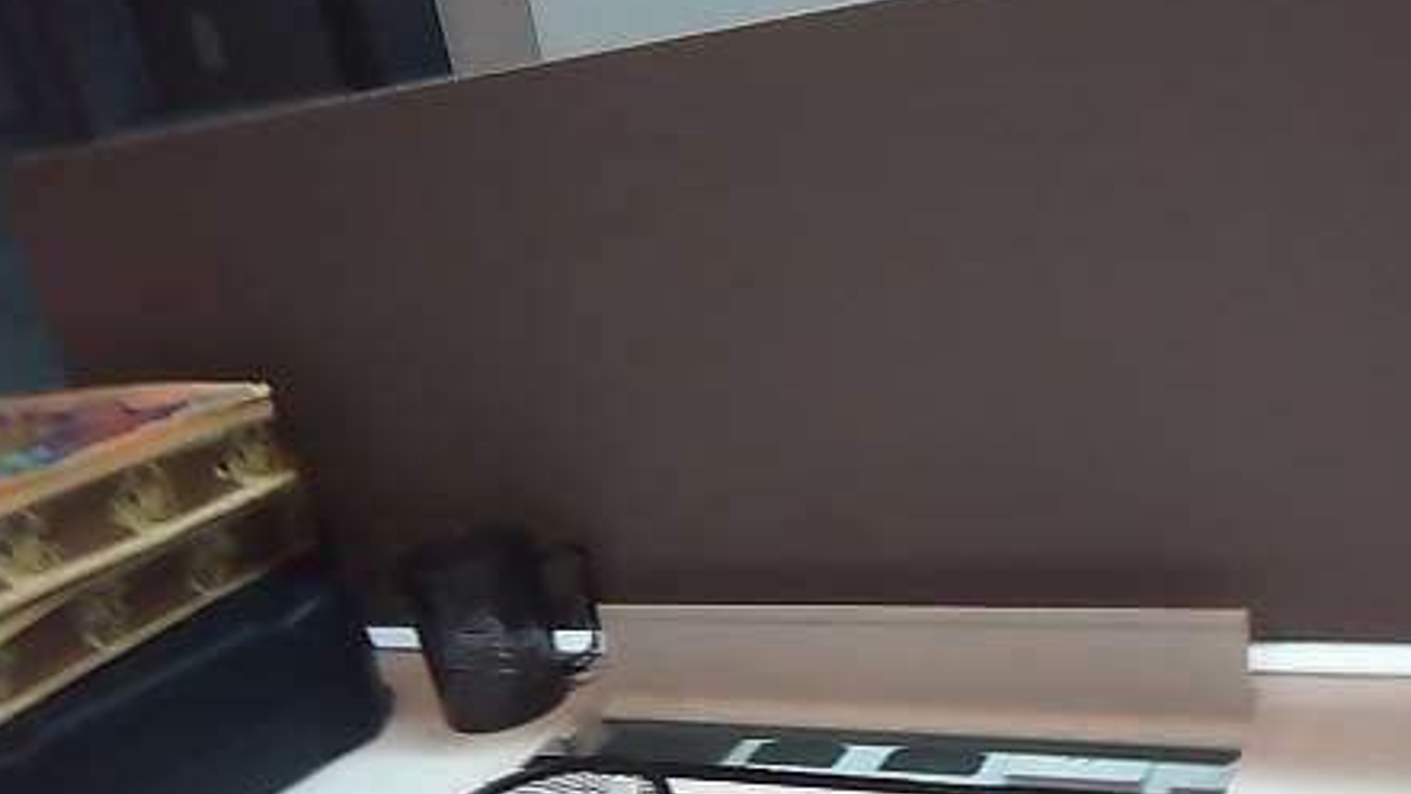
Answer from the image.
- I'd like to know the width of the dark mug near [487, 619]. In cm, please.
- 10.1 centimeters
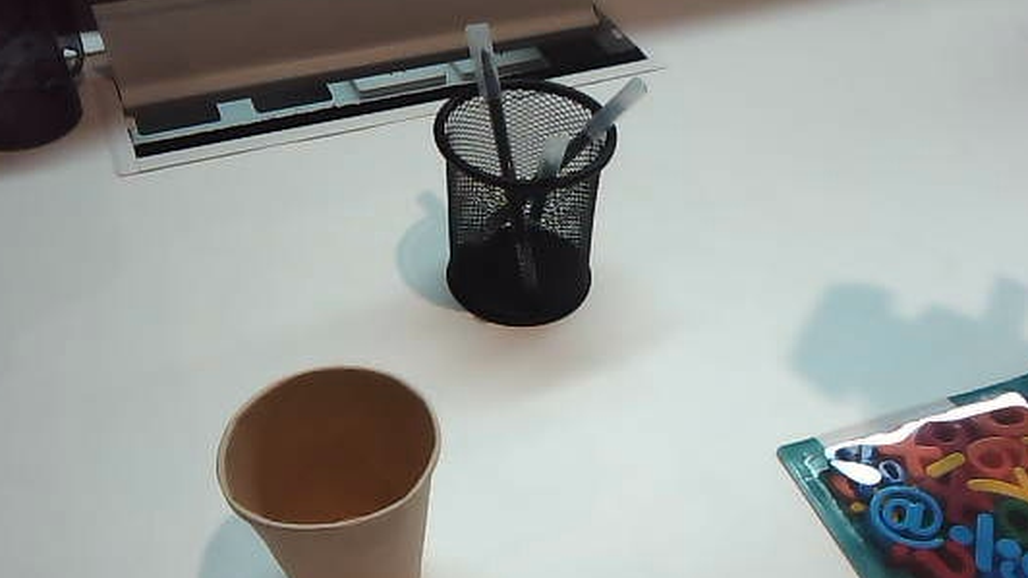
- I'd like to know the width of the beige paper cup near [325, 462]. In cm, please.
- 7.2 centimeters
